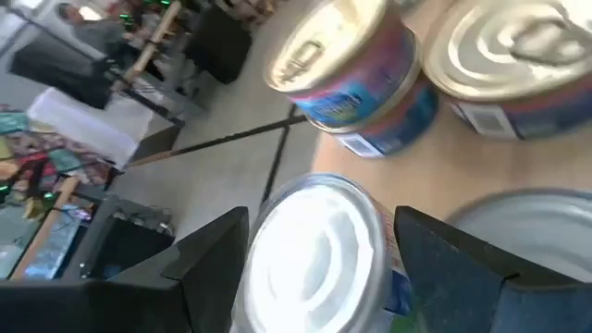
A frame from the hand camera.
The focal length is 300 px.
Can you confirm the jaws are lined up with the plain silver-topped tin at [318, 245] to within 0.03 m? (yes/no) yes
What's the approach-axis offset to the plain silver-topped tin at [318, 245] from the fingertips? The plain silver-topped tin at [318, 245] is 1.2 cm ahead.
